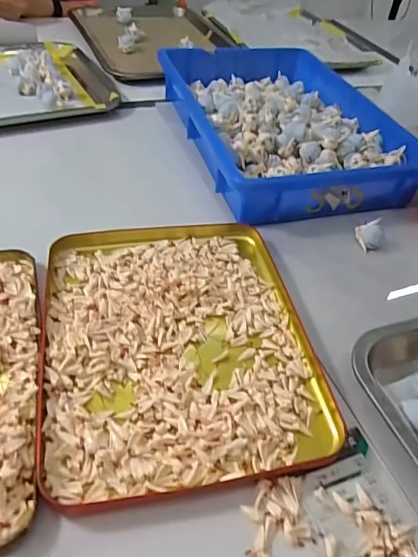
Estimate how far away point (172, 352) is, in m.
0.36
